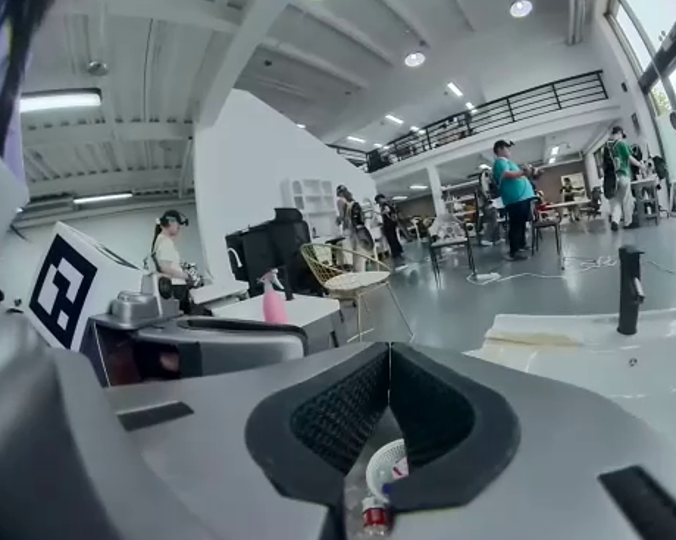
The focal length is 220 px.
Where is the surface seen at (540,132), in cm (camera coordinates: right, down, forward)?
(442.6, -302.0, 305.1)

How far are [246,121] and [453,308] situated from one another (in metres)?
3.94

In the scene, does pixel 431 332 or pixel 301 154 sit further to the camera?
pixel 301 154

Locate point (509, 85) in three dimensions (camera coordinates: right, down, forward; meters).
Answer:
(4.021, -4.519, 3.237)

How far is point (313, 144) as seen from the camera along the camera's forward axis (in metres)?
4.19

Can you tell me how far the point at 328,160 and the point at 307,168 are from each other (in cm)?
64.8

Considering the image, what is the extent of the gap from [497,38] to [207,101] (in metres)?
6.53

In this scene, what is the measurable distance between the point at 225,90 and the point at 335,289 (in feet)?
6.99

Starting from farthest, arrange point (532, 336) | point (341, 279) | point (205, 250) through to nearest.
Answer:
point (205, 250)
point (341, 279)
point (532, 336)

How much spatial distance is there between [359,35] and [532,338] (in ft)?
22.38

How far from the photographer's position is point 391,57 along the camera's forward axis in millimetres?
4542

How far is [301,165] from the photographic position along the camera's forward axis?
3.98 meters

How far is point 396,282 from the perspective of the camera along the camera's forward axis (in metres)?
2.85

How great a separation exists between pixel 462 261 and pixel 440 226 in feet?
2.54

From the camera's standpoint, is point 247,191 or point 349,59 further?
point 349,59

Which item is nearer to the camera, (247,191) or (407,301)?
(407,301)

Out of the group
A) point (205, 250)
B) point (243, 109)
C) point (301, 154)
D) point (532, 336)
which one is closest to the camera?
point (532, 336)

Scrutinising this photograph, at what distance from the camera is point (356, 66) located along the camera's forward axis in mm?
5027

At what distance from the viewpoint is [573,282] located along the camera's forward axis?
47.80 inches

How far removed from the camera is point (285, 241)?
230.0 cm

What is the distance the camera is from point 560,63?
6.689 feet

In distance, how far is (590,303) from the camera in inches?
36.06

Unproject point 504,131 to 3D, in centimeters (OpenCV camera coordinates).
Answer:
(383.7, -325.2, 363.0)
